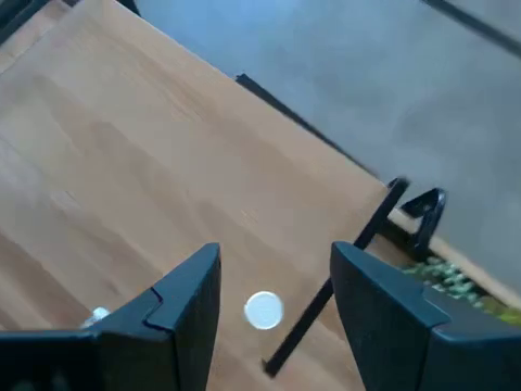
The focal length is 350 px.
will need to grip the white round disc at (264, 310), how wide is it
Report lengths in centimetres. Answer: 2.8
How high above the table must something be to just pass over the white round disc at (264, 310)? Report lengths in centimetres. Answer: 6.4
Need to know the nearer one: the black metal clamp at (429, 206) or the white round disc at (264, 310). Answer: white round disc
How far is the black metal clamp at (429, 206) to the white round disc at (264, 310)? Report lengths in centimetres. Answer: 30.7
